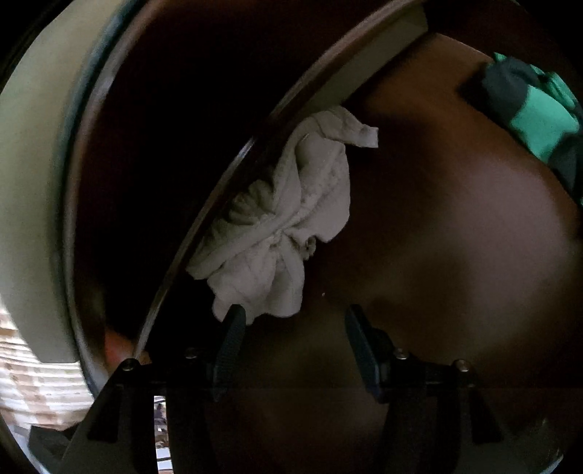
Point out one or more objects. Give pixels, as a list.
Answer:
- drawer [456,237]

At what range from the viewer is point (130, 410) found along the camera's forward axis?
0.128ft
